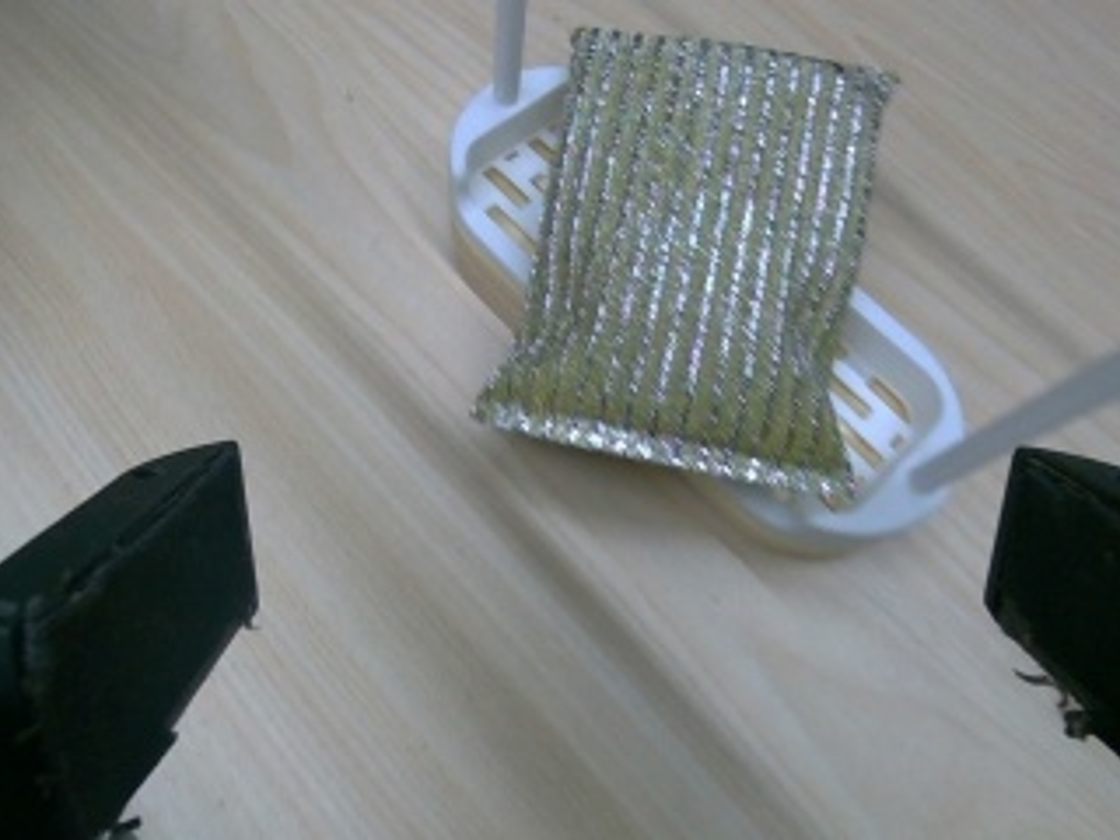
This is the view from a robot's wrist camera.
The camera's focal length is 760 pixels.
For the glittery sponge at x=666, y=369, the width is 8.3 cm.
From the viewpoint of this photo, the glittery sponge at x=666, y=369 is 18.8 cm away.
